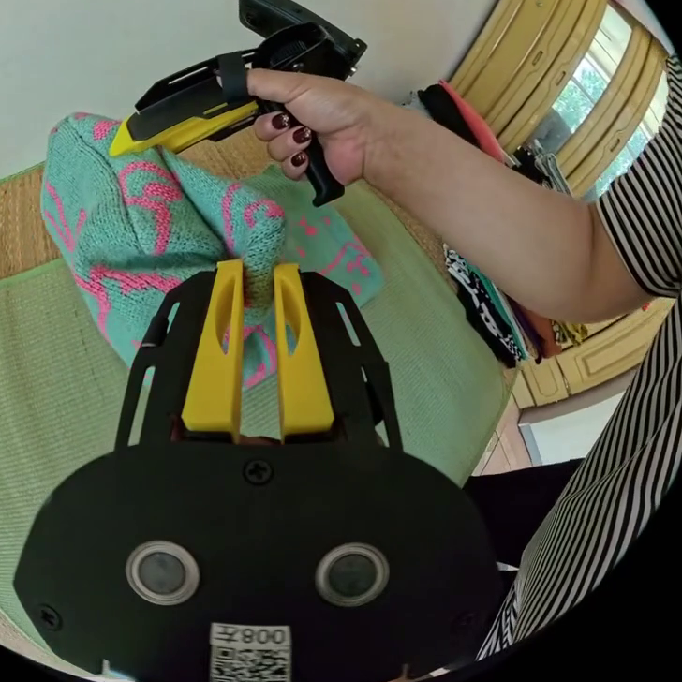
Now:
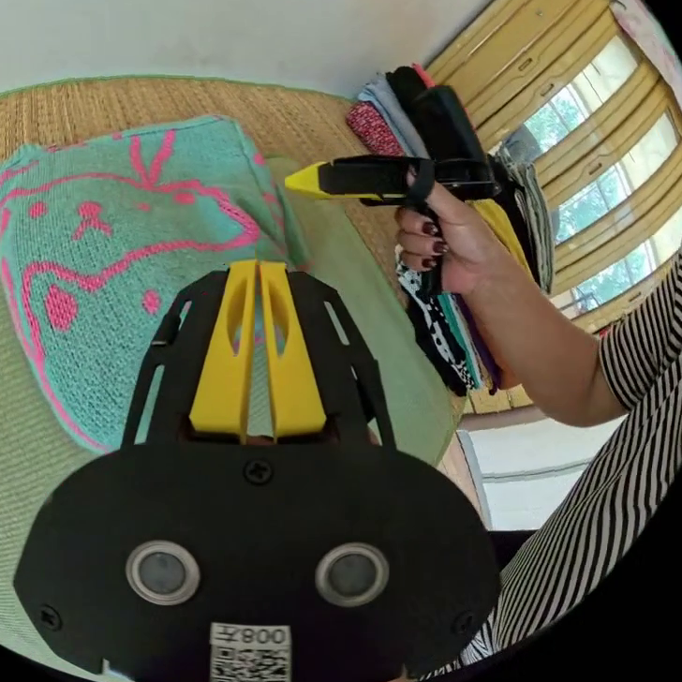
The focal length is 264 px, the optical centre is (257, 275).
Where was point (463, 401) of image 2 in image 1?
[513, 373]
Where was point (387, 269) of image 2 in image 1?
[437, 262]
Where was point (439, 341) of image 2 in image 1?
[487, 319]
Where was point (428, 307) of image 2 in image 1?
[475, 291]
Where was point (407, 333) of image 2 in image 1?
[460, 315]
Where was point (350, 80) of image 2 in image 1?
[387, 100]
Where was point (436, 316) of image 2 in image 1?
[482, 298]
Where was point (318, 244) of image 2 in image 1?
[384, 247]
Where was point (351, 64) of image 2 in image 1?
[386, 87]
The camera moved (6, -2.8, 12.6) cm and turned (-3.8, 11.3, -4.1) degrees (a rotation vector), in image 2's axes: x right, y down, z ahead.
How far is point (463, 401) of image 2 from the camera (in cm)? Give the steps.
In image 1: (513, 373)
Lens distortion: too large to triangulate
Depth: about 42.6 cm
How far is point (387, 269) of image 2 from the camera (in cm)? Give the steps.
In image 1: (437, 262)
Lens distortion: too large to triangulate
Depth: about 46.6 cm
